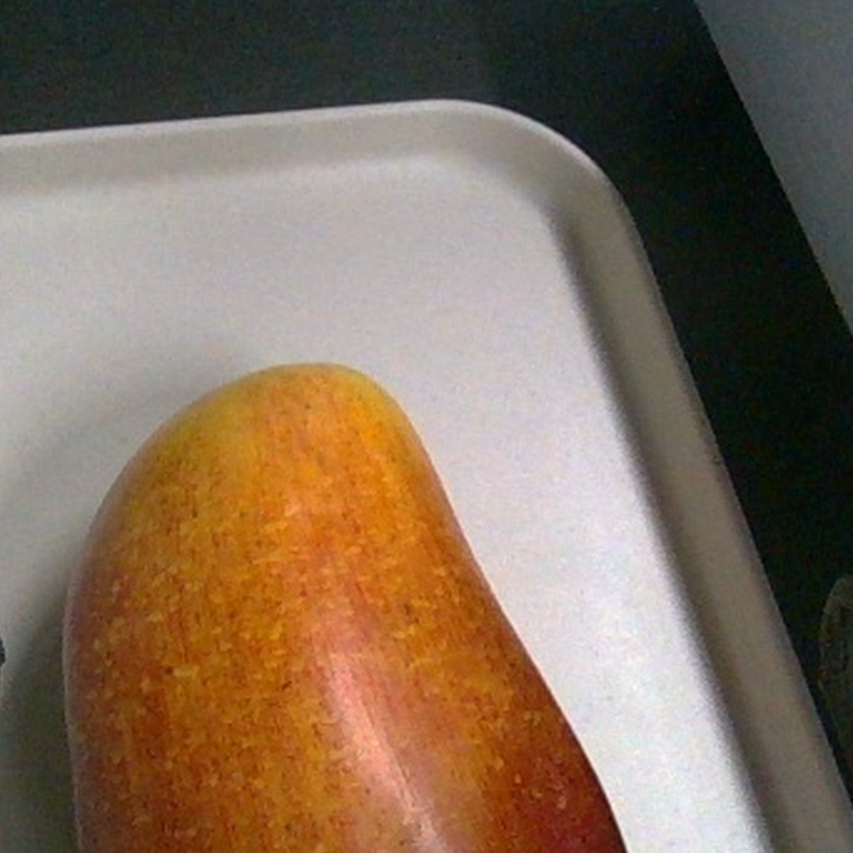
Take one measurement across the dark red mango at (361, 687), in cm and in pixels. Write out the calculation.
Actual size: about 5.2 cm
Opposite edges: (67, 714), (537, 672)
Size in pixels = sqrt((537 - 67)^2 + (714 - 672)^2) = 472 px
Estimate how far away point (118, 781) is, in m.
0.103
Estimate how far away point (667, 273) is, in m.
0.194
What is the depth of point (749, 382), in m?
0.183
